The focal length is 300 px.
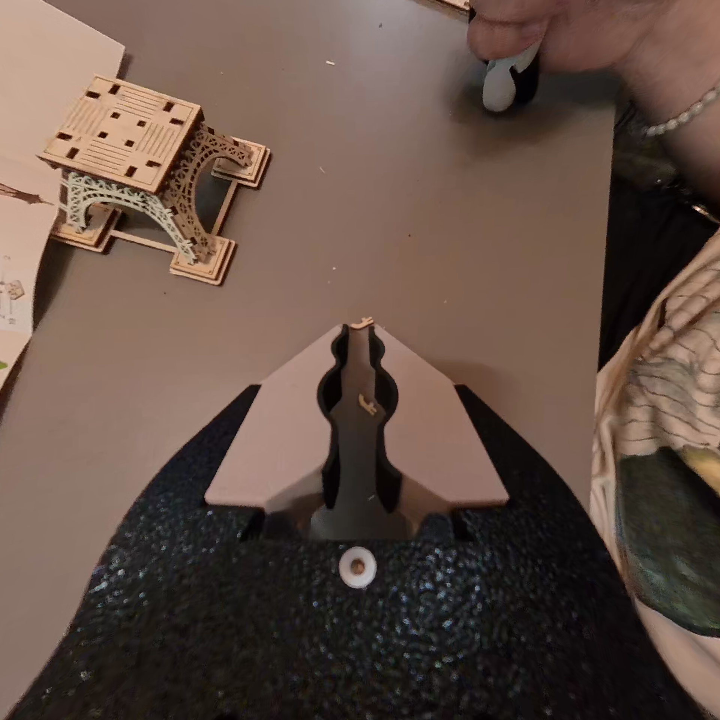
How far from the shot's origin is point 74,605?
122 mm

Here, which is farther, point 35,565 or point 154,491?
point 35,565

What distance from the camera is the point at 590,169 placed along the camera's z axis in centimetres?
18.7

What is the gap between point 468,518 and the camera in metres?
0.06

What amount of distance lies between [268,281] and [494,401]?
131 millimetres

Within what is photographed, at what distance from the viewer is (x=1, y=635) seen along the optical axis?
11.8 centimetres

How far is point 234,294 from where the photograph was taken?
0.15 metres

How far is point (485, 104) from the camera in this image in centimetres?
18.2

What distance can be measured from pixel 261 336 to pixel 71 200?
0.10m

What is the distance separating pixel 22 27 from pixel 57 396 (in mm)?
186

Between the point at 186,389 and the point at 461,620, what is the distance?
0.458 feet

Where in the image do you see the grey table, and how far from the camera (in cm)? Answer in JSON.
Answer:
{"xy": [428, 195], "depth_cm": 17.4}

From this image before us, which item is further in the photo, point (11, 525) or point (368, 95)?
point (368, 95)

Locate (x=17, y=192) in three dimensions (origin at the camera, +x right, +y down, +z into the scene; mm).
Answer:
(-159, -78, 140)

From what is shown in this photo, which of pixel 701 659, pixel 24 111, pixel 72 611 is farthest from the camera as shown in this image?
pixel 701 659

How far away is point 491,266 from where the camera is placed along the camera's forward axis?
16.9 cm

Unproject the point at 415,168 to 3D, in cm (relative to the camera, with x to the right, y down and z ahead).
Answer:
(3.2, -11.2, 17.7)

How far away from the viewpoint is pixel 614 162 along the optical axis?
0.783ft
